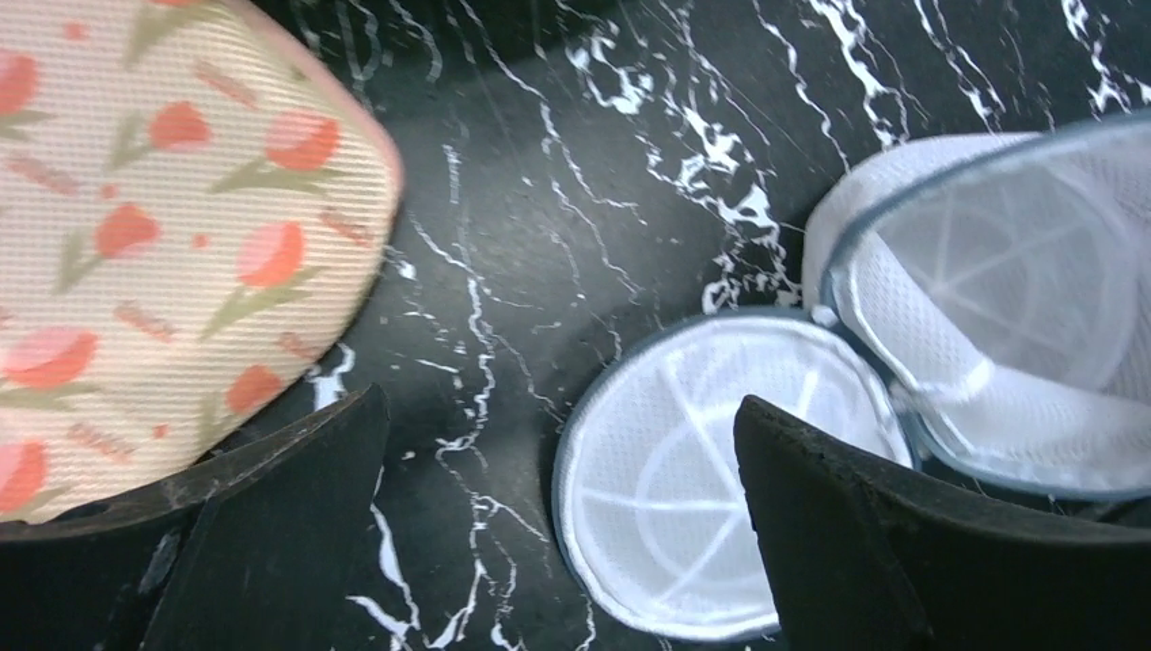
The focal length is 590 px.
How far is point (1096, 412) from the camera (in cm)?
22.8
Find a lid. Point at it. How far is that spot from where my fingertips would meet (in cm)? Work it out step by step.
Where the fingertips would meet: at (557, 405), depth ≈ 14.9 cm
Lid: at (653, 525), depth ≈ 25.0 cm
Ahead = object depth - fingertip depth = 25.0 - 14.9 = 10.1 cm
Right of the fingertips ≈ 4.0 cm
Down from the fingertips ≈ 6.4 cm
Straight-line distance = √(ahead² + right² + down²) = √(10.1² + 4.0² + 6.4²) = 12.6 cm
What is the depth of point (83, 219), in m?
0.214
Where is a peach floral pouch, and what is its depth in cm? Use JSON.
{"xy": [201, 168], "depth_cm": 21.7}
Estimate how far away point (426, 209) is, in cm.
26.3
